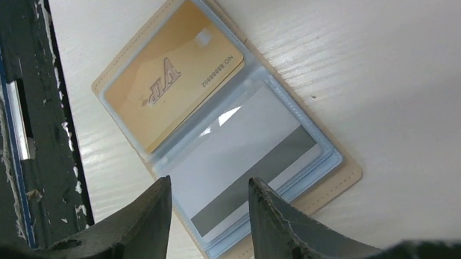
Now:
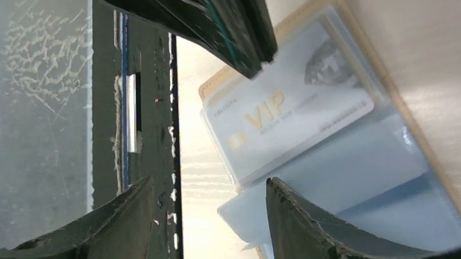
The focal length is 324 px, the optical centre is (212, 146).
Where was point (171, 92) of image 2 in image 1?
[59, 89]
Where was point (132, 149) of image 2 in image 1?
[25, 156]
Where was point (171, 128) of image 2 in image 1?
[64, 123]
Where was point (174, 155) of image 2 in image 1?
[72, 149]
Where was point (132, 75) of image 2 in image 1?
[13, 82]
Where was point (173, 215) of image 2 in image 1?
[81, 207]
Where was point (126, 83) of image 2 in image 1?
[7, 90]
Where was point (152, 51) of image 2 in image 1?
[32, 55]
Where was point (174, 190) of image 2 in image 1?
[78, 183]
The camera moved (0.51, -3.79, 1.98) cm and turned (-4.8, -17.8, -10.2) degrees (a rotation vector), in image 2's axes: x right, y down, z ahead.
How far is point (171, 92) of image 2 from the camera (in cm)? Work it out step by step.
Same point in image 1: (59, 89)
Lens distortion: small
Without the rotation = (59, 89) rotated by (4.8, 17.8, 10.2) degrees = (181, 50)
Disparity in y = 50 − 92 = -42 px
Pixels from centre = 50 − 146 = -96 px
Depth = (focal length × move down − pixels from centre × move ahead) ÷ disparity = (324 × (-3.79) − (-96) × 1.98) ÷ (-42) = (-1227.96 − (-190.08)) ÷ (-42) = -1037.88 ÷ (-42) = 24.7 cm
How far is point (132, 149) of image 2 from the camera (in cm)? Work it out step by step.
Same point in image 1: (25, 156)
Lens distortion: small
Without the rotation = (25, 156) rotated by (4.8, 17.8, 10.2) degrees = (144, 108)
Disparity in y = 108 − 149 = -41 px
Pixels from centre = 108 − 146 = -38 px
Depth = (focal length × move down − pixels from centre × move ahead) ÷ disparity = (324 × (-3.79) − (-38) × 1.98) ÷ (-41) = (-1227.96 − (-75.24)) ÷ (-41) = -1152.72 ÷ (-41) = 28.1 cm
